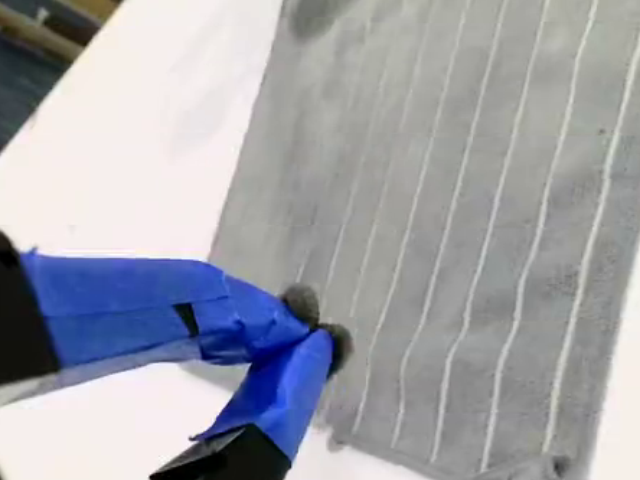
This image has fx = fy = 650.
Is the spot at pixel [362, 12] in front of the spot at pixel [519, 19], as seen from the camera? (Y/N) Answer: N
In this picture, how far from the camera is the spot at pixel [327, 254]? Use a full sentence. Answer: The estimated depth of the spot at pixel [327, 254] from the camera is 0.345 metres.
Calculate the distance from the spot at pixel [362, 12] to the spot at pixel [327, 254]. Use a full sentence. Answer: Going straight from the spot at pixel [362, 12] to the spot at pixel [327, 254] covers 0.143 metres.
Please determine how far apart the spot at pixel [548, 147] and the spot at pixel [519, 19] are. Use a full sentence. Answer: From the spot at pixel [548, 147] to the spot at pixel [519, 19] it is 0.070 metres.
How much distance lies between the spot at pixel [411, 111] and the spot at pixel [544, 296], point to point? Use a full sentence. Answer: As the crow flies, the spot at pixel [411, 111] to the spot at pixel [544, 296] is 0.128 metres.
